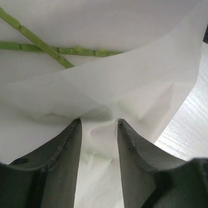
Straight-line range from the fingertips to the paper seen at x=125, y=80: 3.8 cm.
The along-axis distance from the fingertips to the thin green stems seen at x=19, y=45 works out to 1.8 cm.
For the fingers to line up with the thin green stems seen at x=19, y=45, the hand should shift 4.6 cm to the left.
